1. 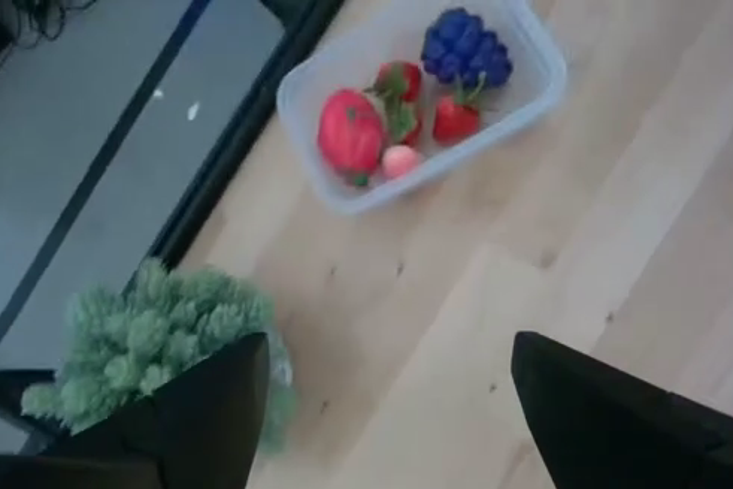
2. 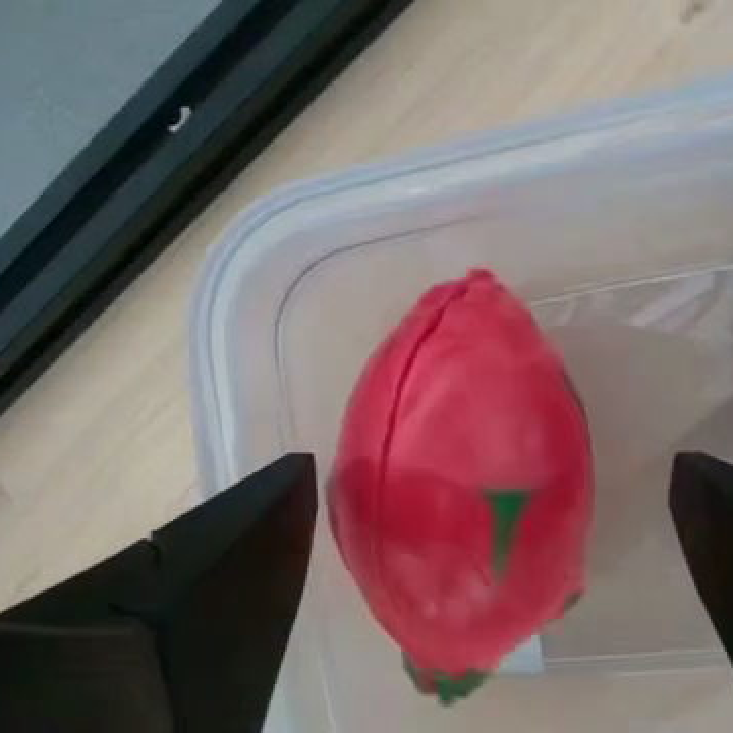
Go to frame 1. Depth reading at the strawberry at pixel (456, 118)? 0.325 m
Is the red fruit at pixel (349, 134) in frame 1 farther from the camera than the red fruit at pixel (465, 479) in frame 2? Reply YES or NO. YES
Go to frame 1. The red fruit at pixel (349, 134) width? 0.045 m
